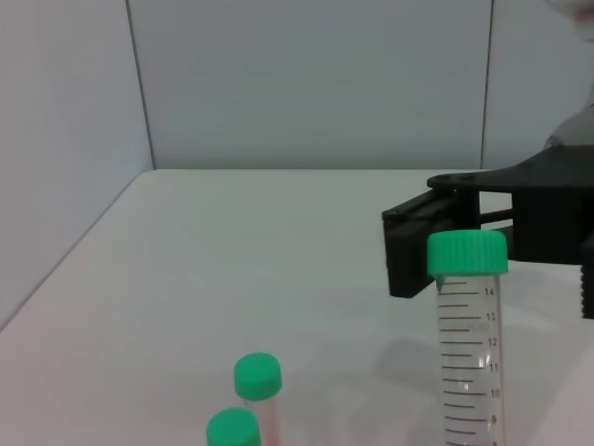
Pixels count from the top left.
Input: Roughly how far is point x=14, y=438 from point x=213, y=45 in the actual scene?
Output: 461 mm
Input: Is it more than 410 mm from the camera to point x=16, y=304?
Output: yes
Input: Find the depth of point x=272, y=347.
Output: 514 mm
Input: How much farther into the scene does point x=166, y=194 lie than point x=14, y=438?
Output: 311 mm
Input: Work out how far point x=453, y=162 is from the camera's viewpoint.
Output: 789 mm
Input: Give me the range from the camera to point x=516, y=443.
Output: 422 mm
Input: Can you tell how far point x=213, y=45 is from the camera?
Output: 757 mm
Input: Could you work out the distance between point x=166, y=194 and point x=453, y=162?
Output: 323 mm
